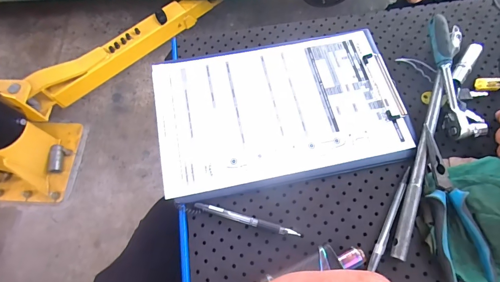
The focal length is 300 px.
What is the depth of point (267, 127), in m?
0.432
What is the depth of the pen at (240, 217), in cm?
37.9
